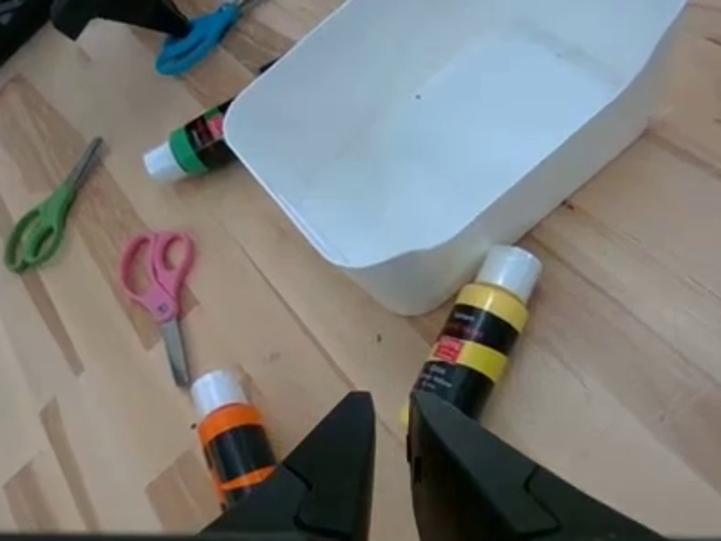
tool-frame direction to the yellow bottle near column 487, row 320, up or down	down
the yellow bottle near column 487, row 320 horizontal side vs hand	right
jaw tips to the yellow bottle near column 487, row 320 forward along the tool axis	0.154 m
